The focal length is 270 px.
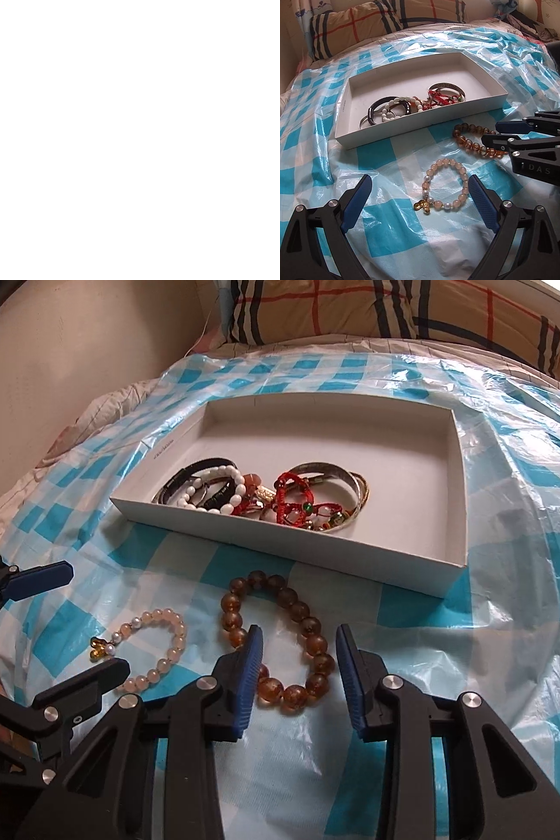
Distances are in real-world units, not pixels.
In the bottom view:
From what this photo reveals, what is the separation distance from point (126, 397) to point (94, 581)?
64.7 cm

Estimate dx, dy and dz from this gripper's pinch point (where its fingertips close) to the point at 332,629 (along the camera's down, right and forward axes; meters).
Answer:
(-0.004, 0.017, 0.008)

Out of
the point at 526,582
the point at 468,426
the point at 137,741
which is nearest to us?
the point at 137,741

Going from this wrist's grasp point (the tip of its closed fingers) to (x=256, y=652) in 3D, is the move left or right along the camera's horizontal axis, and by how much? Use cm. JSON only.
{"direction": "left", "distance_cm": 2.1}

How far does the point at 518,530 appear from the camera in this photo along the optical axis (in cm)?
11.3

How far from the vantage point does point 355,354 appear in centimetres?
49.5

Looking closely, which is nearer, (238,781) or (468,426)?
(238,781)

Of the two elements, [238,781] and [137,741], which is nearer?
[137,741]

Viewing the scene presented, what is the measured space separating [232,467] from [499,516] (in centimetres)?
20.5

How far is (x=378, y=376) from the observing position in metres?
0.370

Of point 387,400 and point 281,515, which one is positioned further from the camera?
point 387,400

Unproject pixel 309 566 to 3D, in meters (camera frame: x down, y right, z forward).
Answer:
(0.004, 0.018, 0.161)

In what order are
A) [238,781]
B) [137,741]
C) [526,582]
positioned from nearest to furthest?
1. [137,741]
2. [238,781]
3. [526,582]

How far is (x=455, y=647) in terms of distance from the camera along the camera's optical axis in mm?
109

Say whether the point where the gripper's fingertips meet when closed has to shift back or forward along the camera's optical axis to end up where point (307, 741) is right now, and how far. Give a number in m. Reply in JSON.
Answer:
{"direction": "back", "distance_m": 0.035}

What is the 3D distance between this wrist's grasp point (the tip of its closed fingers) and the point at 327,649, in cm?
1.4

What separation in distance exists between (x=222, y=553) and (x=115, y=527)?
142mm

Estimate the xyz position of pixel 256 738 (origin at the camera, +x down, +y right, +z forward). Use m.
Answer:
(0.077, -0.012, 0.095)

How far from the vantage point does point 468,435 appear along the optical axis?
19.6 cm

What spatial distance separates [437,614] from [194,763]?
0.438 ft

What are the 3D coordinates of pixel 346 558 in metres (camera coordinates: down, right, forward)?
(-0.001, 0.035, 0.138)

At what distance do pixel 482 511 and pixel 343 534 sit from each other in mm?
101

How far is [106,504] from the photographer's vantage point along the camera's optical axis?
0.267 metres

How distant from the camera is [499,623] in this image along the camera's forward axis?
103 millimetres

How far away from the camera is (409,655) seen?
11.5 cm

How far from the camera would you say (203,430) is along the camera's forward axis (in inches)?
11.98

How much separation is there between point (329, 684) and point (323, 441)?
0.212m
